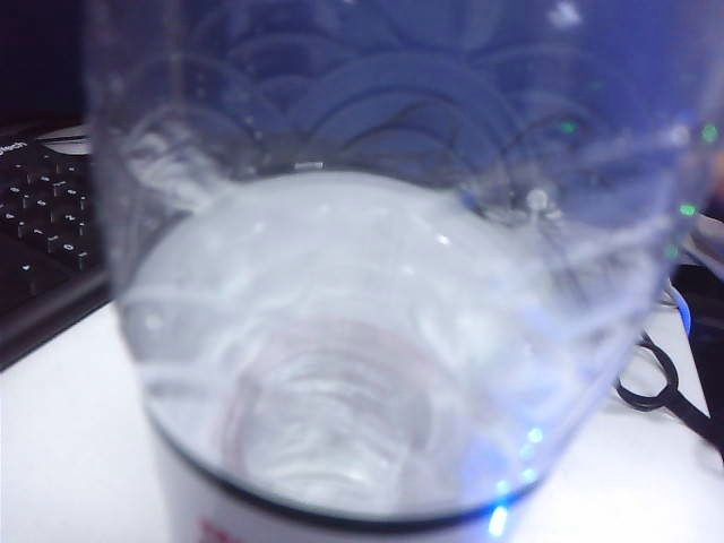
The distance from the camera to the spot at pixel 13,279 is 21.6 cm.
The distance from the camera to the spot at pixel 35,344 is 20.9 cm.
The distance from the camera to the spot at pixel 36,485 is 16.2 cm.
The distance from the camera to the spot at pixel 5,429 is 17.7 cm.
